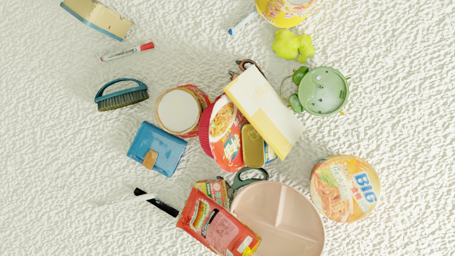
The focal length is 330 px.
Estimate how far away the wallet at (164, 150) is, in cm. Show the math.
Opposite edges: (134, 138), (179, 160)
Physical span parallel to the image plane ~ 13.2 cm
Span in pixels = sqrt((179 - 134)**2 + (160 - 138)**2) = 50 px
Distance from the camera = focal length * physical span / span in pixels = 330 * 13.2 / 50 = 87.1 cm
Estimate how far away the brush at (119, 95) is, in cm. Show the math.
Opposite edges: (94, 100), (146, 85)
Physical span parallel to the image plane ~ 14.0 cm
Span in pixels = sqrt((146 - 94)**2 + (100 - 85)**2) = 54 px
Distance from the camera = focal length * physical span / span in pixels = 330 * 14.0 / 54 = 85.6 cm
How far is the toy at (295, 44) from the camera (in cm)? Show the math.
Opposite edges: (272, 42), (314, 52)
Physical span parallel to the image plane ~ 10.5 cm
Span in pixels = sqrt((314 - 272)**2 + (52 - 42)**2) = 43 px
Distance from the camera = focal length * physical span / span in pixels = 330 * 10.5 / 43 = 80.6 cm
